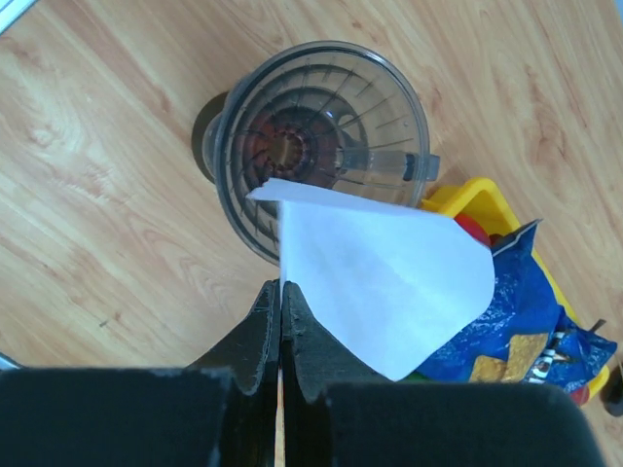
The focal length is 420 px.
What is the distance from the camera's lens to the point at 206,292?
16.02 inches

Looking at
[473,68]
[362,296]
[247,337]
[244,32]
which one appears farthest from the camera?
[473,68]

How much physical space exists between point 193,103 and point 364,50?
21.5cm

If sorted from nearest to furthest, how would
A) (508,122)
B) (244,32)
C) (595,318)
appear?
(244,32) → (508,122) → (595,318)

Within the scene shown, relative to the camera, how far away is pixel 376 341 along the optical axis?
0.541 ft

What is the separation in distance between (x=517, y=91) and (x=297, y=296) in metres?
0.46

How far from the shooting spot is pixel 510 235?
389 mm

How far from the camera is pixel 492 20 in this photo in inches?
17.45

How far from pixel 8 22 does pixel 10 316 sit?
240 mm

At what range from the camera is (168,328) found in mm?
402

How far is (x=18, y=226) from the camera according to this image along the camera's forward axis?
33.3 centimetres

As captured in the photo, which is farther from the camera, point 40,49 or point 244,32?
point 244,32

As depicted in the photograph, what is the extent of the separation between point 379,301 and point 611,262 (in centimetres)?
59.2

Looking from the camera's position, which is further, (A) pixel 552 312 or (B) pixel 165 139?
(A) pixel 552 312

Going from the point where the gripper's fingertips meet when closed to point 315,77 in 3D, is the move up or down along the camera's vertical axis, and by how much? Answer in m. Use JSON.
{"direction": "up", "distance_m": 0.093}

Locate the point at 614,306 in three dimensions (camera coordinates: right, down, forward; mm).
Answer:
(441, 107, 635)

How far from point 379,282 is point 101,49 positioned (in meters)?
0.30

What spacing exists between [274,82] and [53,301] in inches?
11.81

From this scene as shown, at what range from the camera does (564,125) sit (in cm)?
51.3

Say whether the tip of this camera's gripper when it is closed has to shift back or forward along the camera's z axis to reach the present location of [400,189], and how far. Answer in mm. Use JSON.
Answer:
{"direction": "forward", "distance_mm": 74}

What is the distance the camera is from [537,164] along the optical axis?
1.686ft

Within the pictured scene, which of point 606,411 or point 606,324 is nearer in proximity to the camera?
point 606,324

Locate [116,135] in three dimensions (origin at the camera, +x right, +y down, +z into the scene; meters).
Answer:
(-0.164, -0.082, 0.343)

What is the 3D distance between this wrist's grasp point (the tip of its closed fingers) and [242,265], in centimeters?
27.1

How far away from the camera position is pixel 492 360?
40.1 cm

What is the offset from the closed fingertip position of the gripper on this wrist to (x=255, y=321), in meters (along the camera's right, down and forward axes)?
(-0.003, 0.002, -0.048)

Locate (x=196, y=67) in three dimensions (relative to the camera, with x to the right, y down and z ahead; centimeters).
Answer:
(-9.9, -14.1, 35.3)
